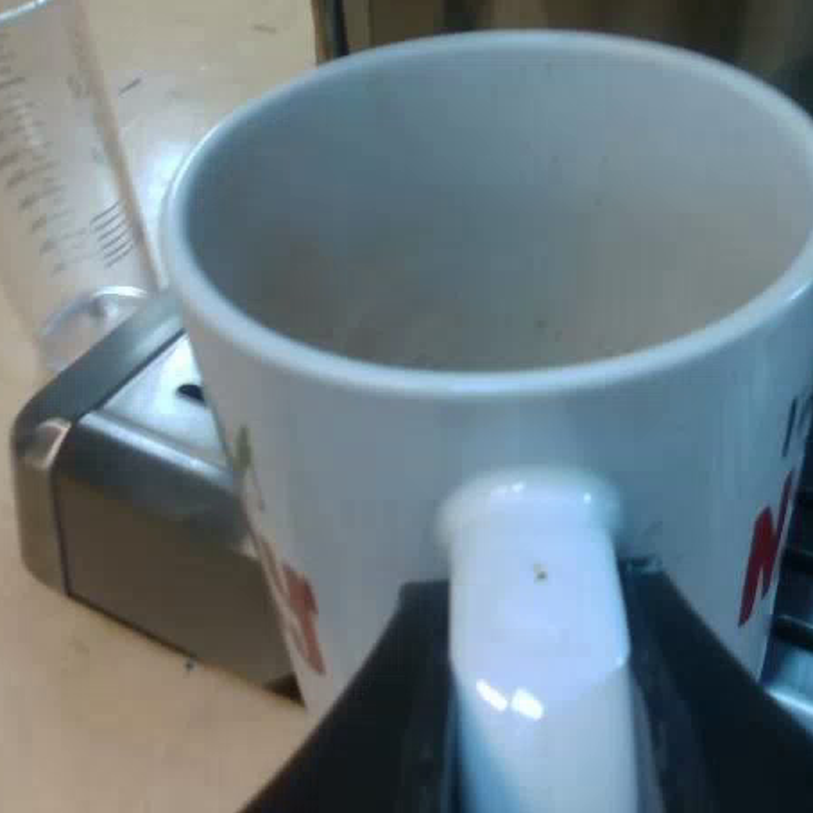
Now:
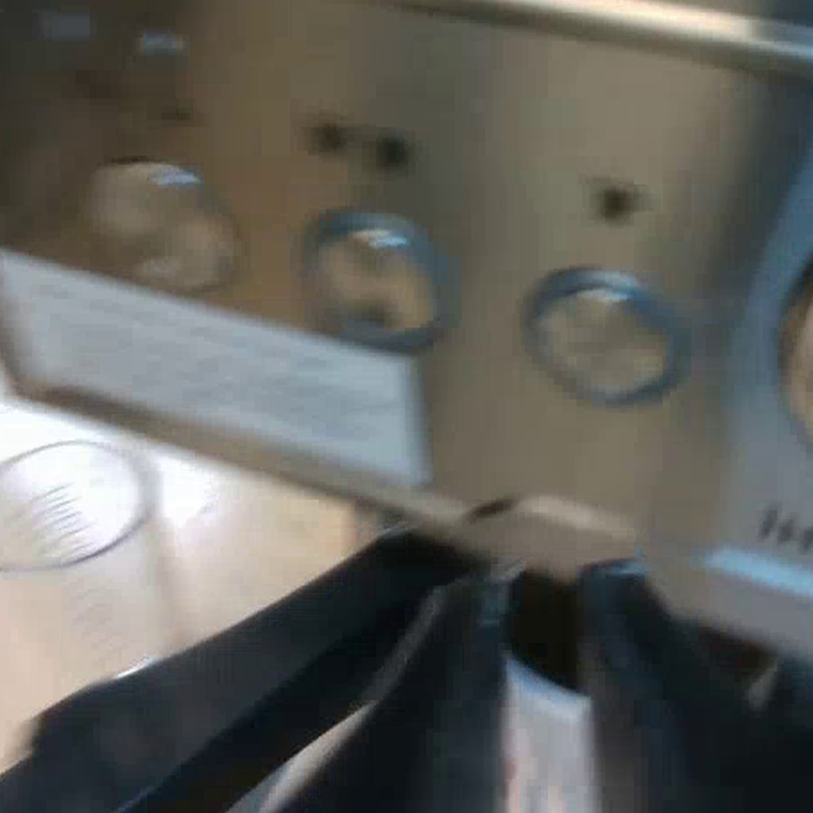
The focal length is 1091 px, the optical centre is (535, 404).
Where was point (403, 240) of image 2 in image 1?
out of view
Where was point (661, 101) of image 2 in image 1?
out of view
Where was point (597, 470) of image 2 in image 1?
out of view
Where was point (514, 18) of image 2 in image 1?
out of view
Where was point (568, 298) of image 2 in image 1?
out of view
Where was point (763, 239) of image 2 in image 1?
out of view
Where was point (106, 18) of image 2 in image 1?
out of view
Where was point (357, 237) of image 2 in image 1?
out of view
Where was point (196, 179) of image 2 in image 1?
out of view
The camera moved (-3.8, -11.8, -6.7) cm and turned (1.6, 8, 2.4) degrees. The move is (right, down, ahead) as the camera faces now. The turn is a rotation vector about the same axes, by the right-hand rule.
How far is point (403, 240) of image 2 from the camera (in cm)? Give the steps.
Match in image 1: out of view, so can't triangulate
Depth ~ 13.2 cm
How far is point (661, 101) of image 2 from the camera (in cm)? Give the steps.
Match in image 1: out of view, so can't triangulate
Depth ~ 10.9 cm
